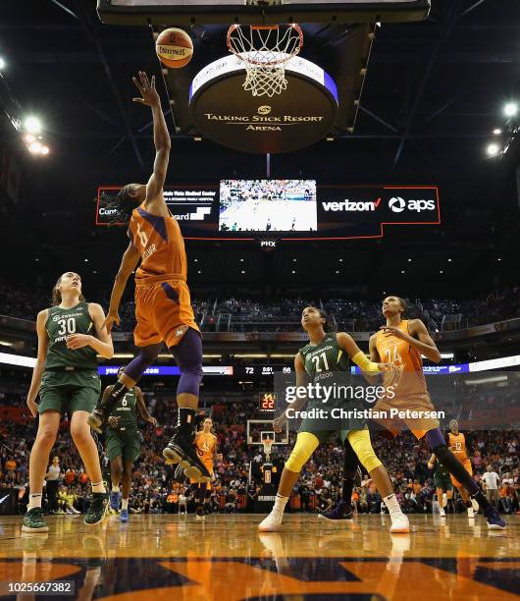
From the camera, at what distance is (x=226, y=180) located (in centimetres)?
2033

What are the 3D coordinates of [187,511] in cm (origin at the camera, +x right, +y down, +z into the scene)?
(-192, 561, 1488)

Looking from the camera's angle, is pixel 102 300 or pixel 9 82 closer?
pixel 9 82

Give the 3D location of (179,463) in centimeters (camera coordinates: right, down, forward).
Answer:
(-51, 103, 354)

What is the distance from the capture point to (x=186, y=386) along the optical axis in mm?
3668

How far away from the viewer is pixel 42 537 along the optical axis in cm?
390

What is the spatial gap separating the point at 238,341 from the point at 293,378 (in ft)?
12.2

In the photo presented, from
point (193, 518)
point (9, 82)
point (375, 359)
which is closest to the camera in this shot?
point (375, 359)

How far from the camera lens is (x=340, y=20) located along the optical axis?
469cm

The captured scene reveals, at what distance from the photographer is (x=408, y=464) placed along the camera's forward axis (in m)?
20.9

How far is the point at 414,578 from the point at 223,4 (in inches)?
173

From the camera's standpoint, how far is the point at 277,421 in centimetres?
531

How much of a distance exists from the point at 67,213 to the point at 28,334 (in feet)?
20.7

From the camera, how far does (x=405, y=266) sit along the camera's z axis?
90.1ft

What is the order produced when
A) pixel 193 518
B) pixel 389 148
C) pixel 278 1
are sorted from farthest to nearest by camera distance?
pixel 389 148, pixel 193 518, pixel 278 1

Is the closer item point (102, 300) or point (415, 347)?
point (415, 347)

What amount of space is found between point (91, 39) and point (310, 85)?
28.8 feet

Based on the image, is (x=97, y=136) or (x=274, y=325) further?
(x=274, y=325)

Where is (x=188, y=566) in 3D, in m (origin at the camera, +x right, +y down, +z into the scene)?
(-0.31, 1.16, 2.44)

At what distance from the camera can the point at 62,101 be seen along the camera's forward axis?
19.7m

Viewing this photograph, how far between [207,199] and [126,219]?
1608 centimetres

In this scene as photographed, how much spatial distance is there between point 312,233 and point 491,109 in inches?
298

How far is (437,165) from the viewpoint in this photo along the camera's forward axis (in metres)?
23.5
